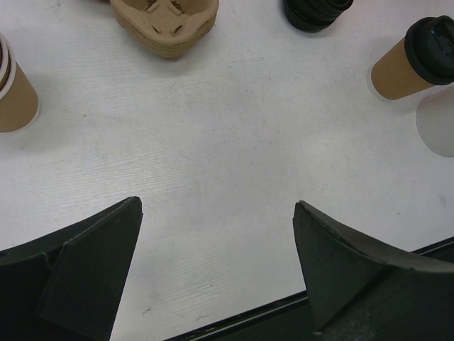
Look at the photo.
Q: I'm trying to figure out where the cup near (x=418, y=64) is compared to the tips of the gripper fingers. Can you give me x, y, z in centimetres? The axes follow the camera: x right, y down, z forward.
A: (24.0, -15.0, 18.6)
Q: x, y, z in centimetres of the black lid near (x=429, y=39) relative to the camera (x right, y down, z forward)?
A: (24.1, -15.8, 32.6)
